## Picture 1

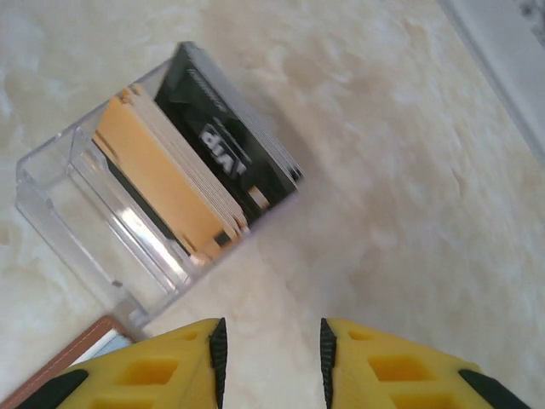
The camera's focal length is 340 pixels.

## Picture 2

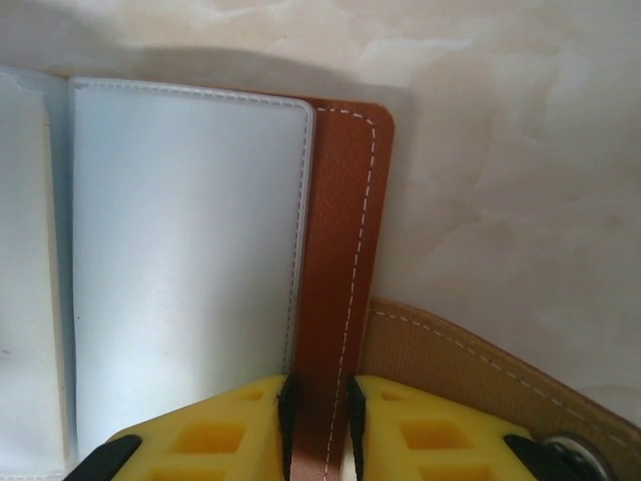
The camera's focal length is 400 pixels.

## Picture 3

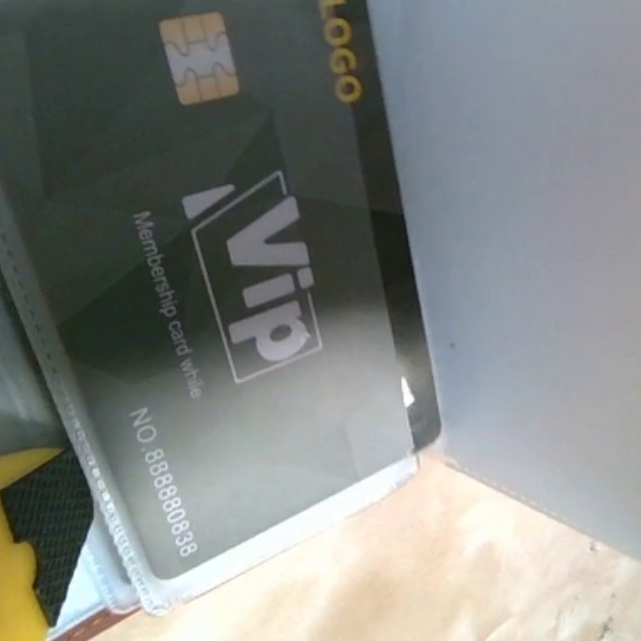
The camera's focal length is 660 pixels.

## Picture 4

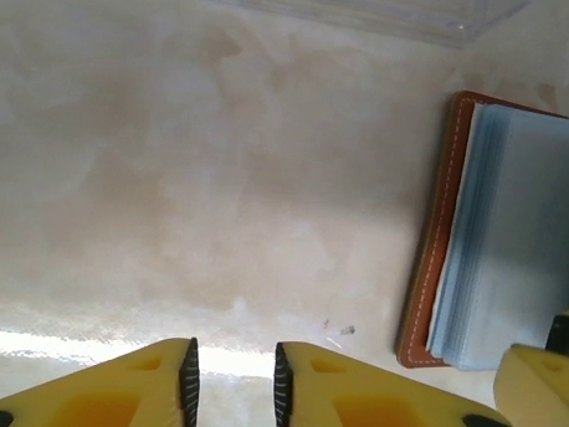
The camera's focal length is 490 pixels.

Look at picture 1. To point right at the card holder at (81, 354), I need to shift 0.11 m to the left and 0.08 m down.
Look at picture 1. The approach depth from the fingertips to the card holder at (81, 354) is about 0.06 m.
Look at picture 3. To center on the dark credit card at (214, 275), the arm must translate left.
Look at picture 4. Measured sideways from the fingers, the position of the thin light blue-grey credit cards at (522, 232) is 0.11 m to the right.
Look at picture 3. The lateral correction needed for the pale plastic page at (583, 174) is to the right.
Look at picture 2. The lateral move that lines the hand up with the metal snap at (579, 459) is 0.04 m to the right.
